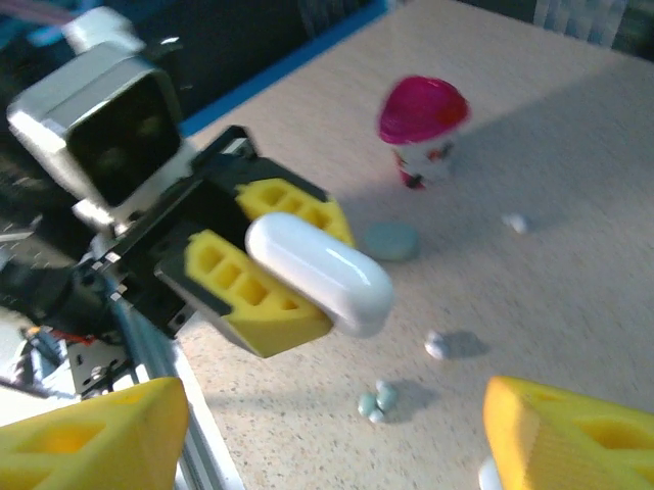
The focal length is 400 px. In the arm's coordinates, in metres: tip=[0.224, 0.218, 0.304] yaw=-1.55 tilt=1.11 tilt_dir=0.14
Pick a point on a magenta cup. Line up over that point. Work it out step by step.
Magenta cup: pixel (425, 128)
Spot straight below the gripper: below the image
Offset right in the image ≈ 0.059 m
Offset up in the image ≈ 0.323 m
Image right, in the arm's axes = (cos(yaw), sin(yaw)) = (cos(-1.55), sin(-1.55)) = (0.021, -1.000)
Image up, in the arm's axes = (-sin(yaw), cos(yaw)) = (1.000, 0.021)
Move = offset right · image right + offset up · image up = 0.059 · (0.021, -1.000) + 0.323 · (1.000, 0.021) = (0.324, -0.052) m
New position = tip + move = (0.224, 0.218) + (0.324, -0.052) = (0.548, 0.166) m
Distance to move = √(0.324² + (-0.052)²) = 0.328 m
Lined up before the move (within 0.02 m)? 0.328 ≥ 0.02, so no
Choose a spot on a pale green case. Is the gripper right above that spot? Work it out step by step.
Pale green case: pixel (390, 242)
Spot straight below the gripper: below the image
Offset right in the image ≈ 0.005 m
Offset up in the image ≈ 0.241 m
Image right, in the arm's axes = (cos(yaw), sin(yaw)) = (cos(-1.55), sin(-1.55)) = (0.021, -1.000)
Image up, in the arm's axes = (-sin(yaw), cos(yaw)) = (1.000, 0.021)
Move = offset right · image right + offset up · image up = 0.005 · (0.021, -1.000) + 0.241 · (1.000, 0.021) = (0.241, 0.000) m
New position = tip + move = (0.224, 0.218) + (0.241, 0.000) = (0.465, 0.218) m
Distance to move = √(0.241² + 0.000²) = 0.241 m
Lined up (within 0.02 m)? 0.241 ≥ 0.02, so no
